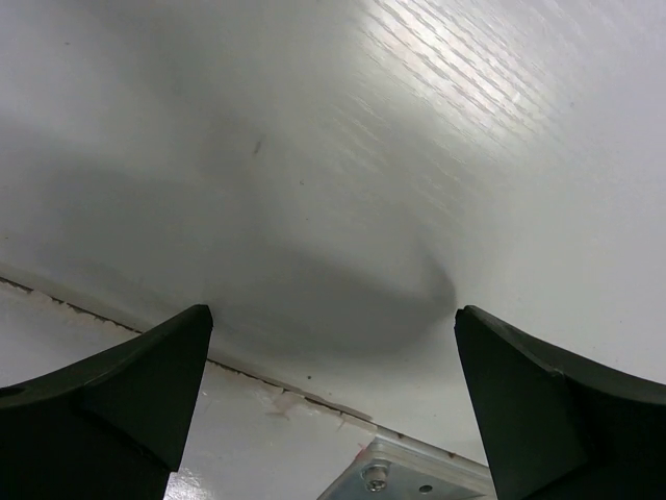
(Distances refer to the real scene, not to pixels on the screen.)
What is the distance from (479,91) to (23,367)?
0.19m

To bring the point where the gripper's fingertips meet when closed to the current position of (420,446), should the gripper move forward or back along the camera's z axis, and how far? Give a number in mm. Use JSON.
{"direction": "forward", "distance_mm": 39}

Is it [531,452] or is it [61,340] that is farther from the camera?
[61,340]

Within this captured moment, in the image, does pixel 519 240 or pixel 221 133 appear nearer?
pixel 221 133

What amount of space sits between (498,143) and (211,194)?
0.293 ft

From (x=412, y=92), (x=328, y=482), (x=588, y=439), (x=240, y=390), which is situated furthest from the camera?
(x=328, y=482)

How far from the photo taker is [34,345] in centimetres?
14.8

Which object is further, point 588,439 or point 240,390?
point 240,390

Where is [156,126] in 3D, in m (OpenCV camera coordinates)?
(-0.052, -0.037, 0.116)

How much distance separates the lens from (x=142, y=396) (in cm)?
9.7

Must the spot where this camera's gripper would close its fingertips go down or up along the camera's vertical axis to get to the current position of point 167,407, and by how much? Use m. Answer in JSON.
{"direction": "down", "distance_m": 0.020}

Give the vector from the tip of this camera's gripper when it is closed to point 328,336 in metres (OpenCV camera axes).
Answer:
(-0.002, 0.009, 0.006)

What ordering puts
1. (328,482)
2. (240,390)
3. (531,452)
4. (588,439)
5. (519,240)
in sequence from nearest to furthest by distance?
(588,439) < (531,452) < (519,240) < (240,390) < (328,482)

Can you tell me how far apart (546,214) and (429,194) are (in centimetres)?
4.2

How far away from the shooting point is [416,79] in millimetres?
114

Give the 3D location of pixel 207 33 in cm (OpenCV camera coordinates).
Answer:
(-3.5, -5.8, 10.6)

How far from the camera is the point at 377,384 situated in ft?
0.55

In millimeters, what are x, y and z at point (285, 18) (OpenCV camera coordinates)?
(-14, -61, 105)

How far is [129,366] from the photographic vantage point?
0.09 metres

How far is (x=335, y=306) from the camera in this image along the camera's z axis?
0.15m

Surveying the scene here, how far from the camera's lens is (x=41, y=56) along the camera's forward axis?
4.17 inches

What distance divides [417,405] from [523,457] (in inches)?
3.18

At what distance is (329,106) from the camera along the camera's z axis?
11.6 centimetres

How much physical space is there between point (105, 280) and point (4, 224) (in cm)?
3.3

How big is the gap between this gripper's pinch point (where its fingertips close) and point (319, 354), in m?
0.02

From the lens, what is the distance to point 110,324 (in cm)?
14.6

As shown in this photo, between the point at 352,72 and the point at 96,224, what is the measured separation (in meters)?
0.09
